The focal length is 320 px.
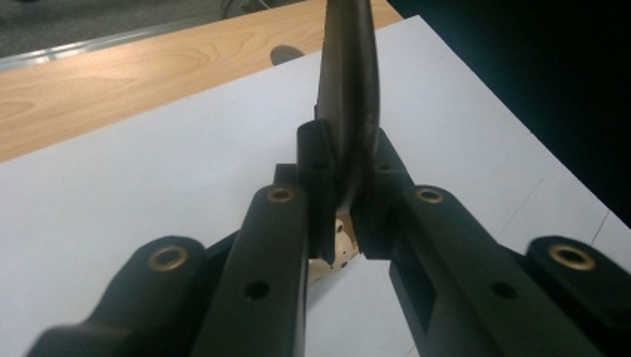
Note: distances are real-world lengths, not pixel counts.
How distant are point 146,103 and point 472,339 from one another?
0.34 m

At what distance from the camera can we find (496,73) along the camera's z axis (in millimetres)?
517

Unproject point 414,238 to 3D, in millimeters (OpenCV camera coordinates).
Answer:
(22, 14, 73)

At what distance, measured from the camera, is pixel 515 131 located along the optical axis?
0.45 meters

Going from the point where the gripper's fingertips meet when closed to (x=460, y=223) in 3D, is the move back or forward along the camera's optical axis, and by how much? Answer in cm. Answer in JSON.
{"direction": "back", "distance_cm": 3.8}

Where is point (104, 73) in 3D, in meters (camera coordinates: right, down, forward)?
(-0.204, -0.102, 0.310)

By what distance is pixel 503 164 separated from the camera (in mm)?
412

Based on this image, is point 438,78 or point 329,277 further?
point 438,78

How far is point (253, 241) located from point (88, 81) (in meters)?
0.33

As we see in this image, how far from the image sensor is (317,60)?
384 millimetres

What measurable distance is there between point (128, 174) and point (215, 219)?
7.6 cm

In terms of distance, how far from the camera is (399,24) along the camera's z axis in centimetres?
47.4

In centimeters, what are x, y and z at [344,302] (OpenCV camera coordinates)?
(2.4, 10.3, 26.7)

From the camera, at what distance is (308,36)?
0.43 metres

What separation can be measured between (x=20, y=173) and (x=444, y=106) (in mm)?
438

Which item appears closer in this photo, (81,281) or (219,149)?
(81,281)

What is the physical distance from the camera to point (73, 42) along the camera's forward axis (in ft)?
3.33

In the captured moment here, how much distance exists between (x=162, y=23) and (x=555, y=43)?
1200 millimetres

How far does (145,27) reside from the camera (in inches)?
44.43

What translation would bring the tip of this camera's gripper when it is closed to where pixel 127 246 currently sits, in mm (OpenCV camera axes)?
(-142, 54, 126)

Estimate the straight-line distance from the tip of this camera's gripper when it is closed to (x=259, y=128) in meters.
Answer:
0.22

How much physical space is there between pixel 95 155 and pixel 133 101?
0.08 meters

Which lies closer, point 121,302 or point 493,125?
point 121,302

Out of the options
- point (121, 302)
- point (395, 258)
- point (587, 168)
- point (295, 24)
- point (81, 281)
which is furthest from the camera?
point (587, 168)

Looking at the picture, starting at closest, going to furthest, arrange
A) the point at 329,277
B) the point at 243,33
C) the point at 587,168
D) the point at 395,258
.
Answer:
the point at 395,258, the point at 329,277, the point at 243,33, the point at 587,168

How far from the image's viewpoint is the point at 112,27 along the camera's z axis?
1.08 m

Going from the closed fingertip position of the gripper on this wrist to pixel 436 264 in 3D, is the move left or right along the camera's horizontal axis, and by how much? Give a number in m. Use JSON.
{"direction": "right", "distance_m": 0.019}
